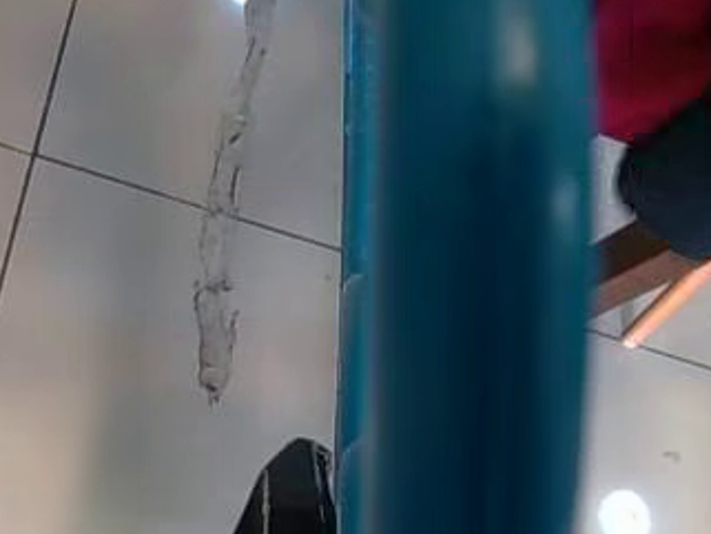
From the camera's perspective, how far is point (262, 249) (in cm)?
86.3

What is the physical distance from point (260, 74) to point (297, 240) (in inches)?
7.39

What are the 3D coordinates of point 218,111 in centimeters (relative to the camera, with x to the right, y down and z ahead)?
(-13.6, -15.2, 90.3)

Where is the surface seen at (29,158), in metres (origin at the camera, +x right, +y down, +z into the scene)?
(-0.287, -0.096, 0.792)

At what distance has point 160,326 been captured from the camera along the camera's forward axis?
0.783 metres

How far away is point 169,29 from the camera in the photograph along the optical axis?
36.03 inches

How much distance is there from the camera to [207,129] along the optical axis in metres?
0.888

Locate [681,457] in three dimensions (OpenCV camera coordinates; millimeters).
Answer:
(362, 213, 1021)

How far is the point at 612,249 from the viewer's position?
758 millimetres

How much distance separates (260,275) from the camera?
85.1cm

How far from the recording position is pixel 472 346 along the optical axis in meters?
0.060

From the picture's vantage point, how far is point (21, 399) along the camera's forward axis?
70.5 cm

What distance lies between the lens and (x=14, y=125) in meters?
0.800
